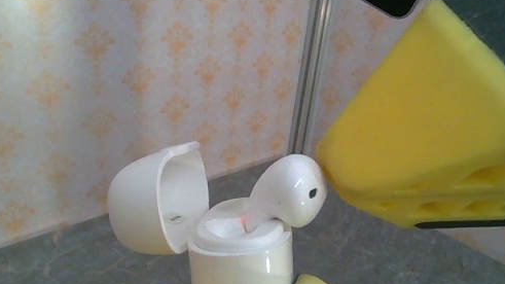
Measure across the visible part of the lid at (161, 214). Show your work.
Real span ≈ 2.0 cm
Opposite edges: (149, 154), (169, 254)
Span in pixels = √((169 - 149)² + (254 - 154)²) = 102 px
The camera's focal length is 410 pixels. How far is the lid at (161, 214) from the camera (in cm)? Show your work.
Depth = focal length · real span / span in pixels = 410 · 2.0 / 102 = 8.0 cm
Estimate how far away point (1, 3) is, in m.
0.492
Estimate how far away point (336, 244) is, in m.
0.670
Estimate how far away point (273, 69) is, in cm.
85.8
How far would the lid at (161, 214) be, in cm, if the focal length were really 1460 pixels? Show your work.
Depth = focal length · real span / span in pixels = 1460 · 2.0 / 102 = 28.6 cm
